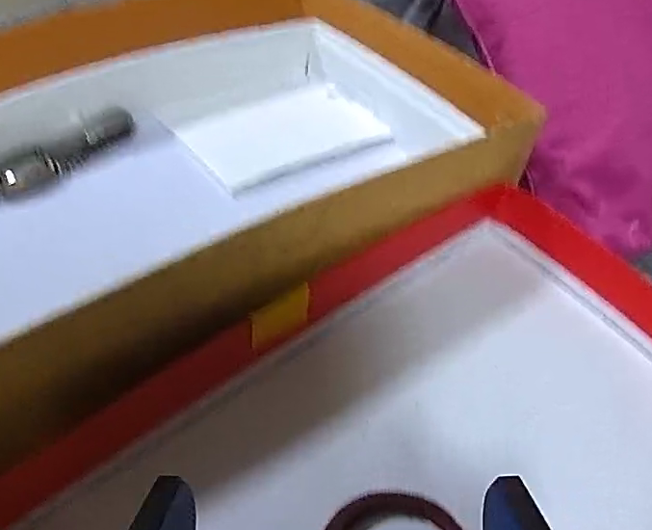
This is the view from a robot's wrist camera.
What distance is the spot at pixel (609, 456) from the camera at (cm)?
19.6
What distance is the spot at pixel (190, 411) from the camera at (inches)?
7.2
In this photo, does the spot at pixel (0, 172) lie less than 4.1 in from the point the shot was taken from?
no
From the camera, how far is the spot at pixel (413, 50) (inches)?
11.9
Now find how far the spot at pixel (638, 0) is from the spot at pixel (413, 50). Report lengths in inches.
5.6
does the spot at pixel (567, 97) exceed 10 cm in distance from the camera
yes
